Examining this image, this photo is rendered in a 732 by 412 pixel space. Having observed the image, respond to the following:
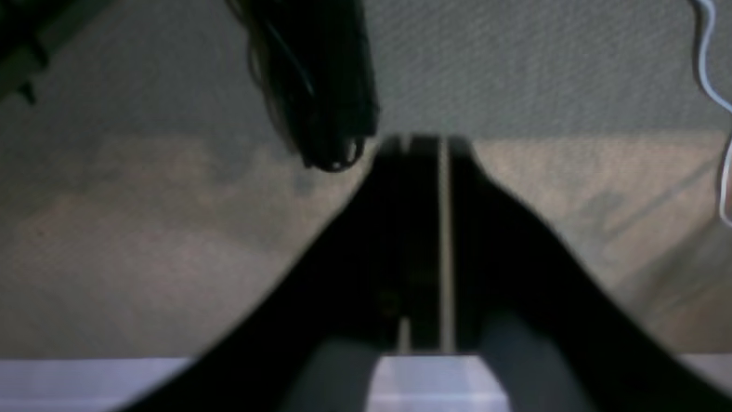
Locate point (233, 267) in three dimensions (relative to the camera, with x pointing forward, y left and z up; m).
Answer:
(0.896, 0.217, -0.103)

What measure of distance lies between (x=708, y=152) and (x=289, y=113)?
576mm

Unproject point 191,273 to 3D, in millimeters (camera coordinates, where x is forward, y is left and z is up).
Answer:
(914, 289, -116)

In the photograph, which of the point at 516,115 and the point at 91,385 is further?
the point at 91,385

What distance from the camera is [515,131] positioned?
66.7cm

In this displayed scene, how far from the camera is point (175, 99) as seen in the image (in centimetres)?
67.8

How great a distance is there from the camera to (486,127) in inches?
26.23

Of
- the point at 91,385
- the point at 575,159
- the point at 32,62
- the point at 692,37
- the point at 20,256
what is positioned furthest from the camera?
the point at 91,385

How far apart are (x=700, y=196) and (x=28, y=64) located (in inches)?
32.01

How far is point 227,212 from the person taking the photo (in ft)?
2.65

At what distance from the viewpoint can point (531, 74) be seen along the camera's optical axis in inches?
23.98

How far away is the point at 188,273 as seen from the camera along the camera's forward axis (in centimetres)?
91.5

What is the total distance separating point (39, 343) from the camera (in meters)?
1.10

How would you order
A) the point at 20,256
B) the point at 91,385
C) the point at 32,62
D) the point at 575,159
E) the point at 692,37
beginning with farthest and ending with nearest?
1. the point at 91,385
2. the point at 20,256
3. the point at 575,159
4. the point at 692,37
5. the point at 32,62

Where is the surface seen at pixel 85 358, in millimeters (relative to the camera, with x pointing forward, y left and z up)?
(1129, 564, -313)

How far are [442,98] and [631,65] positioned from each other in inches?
9.28

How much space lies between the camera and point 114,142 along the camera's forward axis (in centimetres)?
73.3

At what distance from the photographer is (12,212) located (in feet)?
2.76

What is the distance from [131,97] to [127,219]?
0.23 metres

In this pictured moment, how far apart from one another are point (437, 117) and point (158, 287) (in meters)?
0.59

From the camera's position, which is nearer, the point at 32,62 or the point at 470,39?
the point at 32,62

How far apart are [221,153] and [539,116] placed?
0.43m

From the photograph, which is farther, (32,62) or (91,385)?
(91,385)
